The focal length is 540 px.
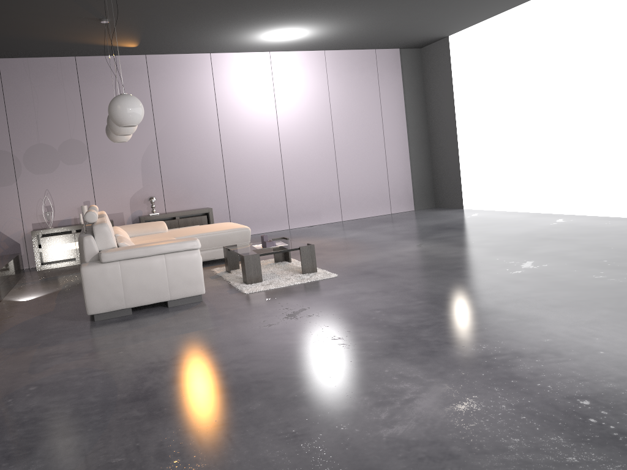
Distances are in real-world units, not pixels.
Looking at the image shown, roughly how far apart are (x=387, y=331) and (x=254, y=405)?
1103 mm

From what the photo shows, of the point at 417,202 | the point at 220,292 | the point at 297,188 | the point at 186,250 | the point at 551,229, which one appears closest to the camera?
the point at 186,250

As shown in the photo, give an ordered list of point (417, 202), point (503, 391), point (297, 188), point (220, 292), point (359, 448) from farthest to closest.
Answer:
point (417, 202) → point (297, 188) → point (220, 292) → point (503, 391) → point (359, 448)

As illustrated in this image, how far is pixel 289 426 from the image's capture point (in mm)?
2181

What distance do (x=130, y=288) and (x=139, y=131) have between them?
4.57 meters

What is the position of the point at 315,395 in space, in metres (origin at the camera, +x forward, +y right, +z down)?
(2.46, 0.01, 0.85)

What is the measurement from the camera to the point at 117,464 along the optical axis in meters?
2.03

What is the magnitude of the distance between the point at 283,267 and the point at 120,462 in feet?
12.0

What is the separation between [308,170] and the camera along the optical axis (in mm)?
9375

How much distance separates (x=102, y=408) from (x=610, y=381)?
2.27 metres

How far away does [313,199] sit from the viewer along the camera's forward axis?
30.9 ft

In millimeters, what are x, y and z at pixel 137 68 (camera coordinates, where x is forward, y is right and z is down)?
(8292, -2692, -2141)

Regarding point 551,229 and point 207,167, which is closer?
point 551,229

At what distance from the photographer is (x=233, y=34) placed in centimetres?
768

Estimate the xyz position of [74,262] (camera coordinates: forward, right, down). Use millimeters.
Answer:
(7674, -3384, 765)

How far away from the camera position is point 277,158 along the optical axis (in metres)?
9.16

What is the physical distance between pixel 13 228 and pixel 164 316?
15.7 ft

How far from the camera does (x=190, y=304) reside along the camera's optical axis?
14.8 feet

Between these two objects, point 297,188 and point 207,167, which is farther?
point 297,188

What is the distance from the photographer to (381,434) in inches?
80.5

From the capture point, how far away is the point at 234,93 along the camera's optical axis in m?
8.85

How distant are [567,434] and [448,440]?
16.3 inches

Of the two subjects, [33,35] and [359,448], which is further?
[33,35]
